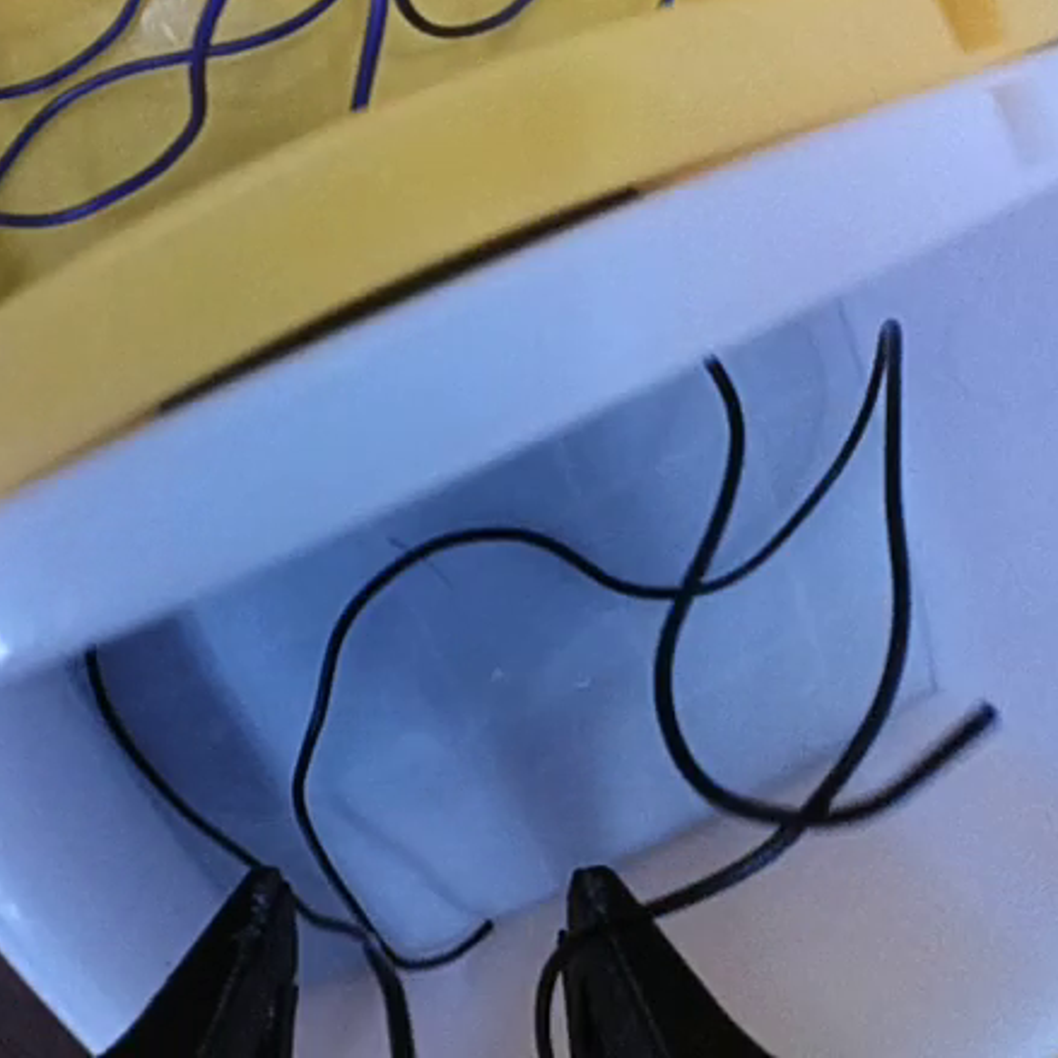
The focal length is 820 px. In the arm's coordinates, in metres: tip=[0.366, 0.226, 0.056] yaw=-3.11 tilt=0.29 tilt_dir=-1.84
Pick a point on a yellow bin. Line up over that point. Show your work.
Yellow bin: at (820, 10)
Spot straight below the gripper: (406, 764)
Offset right in the image ≈ 0.025 m
Offset up in the image ≈ 0.090 m
Image right, in the arm's axes = (cos(yaw), sin(yaw)) = (cos(-3.11), sin(-3.11)) = (-1.000, -0.032)
Image up, in the arm's axes = (-sin(yaw), cos(yaw)) = (0.032, -1.000)
Move = offset right * image right + offset up * image up = 0.025 * (-1.000, -0.032) + 0.090 * (0.032, -1.000) = (-0.022, -0.091) m
Target = tip + move = (0.366, 0.226) + (-0.022, -0.091) = (0.344, 0.135) m
Length of the move = sqrt((-0.022)^2 + (-0.091)^2) = 0.094 m
Lined up before moving (within 0.02 m)? 0.094 >= 0.02, so no
